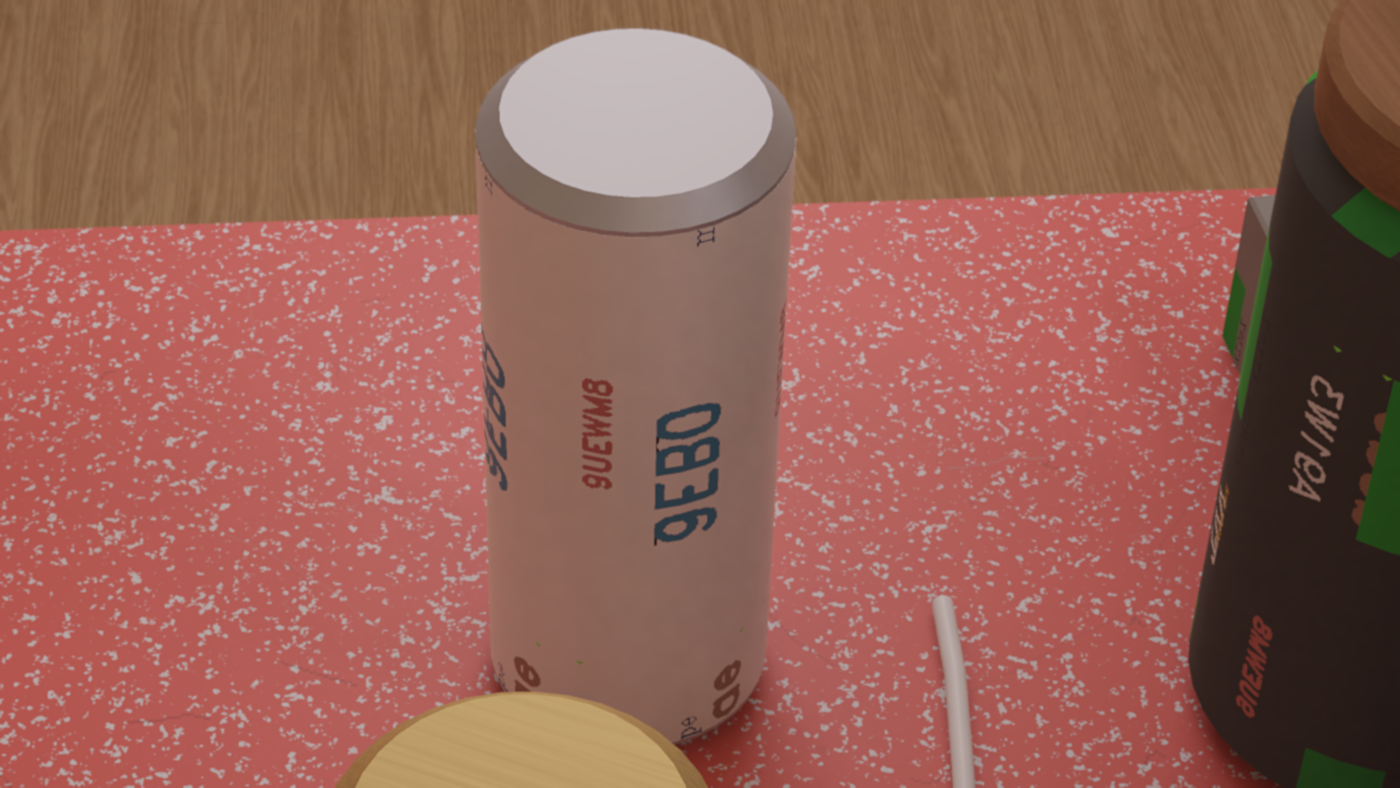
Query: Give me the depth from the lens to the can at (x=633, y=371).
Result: ~20.4 inches
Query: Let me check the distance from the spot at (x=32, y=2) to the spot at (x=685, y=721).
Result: ~73.4 inches
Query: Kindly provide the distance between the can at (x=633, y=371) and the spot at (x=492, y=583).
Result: ~3.1 inches
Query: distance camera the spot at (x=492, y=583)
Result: ~22.8 inches
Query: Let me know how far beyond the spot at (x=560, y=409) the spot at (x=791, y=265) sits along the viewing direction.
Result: ~6.5 inches
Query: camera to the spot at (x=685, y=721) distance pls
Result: ~22.9 inches
